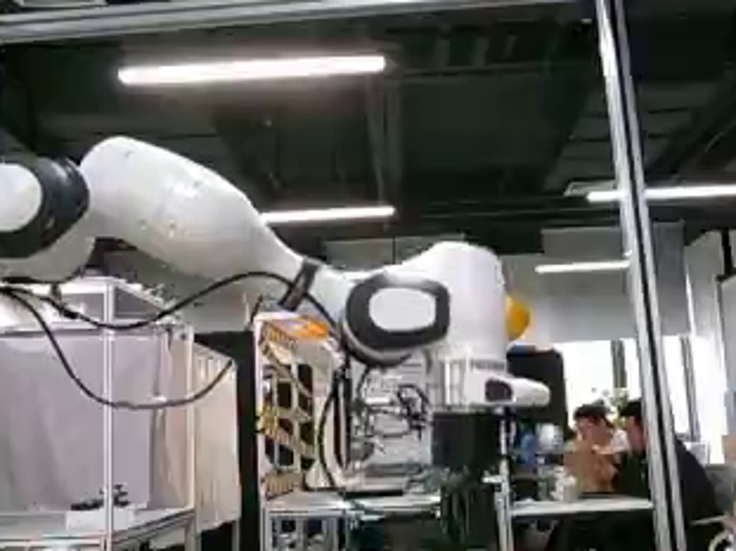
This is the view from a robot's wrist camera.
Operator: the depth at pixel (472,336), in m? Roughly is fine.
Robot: It's 0.85 meters away.
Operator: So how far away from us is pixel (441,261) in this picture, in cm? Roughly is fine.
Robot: Somewhere near 88 centimeters.
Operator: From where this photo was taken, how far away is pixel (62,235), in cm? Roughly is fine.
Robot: Depth: 85 centimeters.
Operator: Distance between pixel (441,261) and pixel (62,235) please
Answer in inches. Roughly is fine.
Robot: My estimate is 14 inches.
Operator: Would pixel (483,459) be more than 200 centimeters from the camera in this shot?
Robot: No
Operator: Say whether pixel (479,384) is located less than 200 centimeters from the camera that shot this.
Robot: Yes
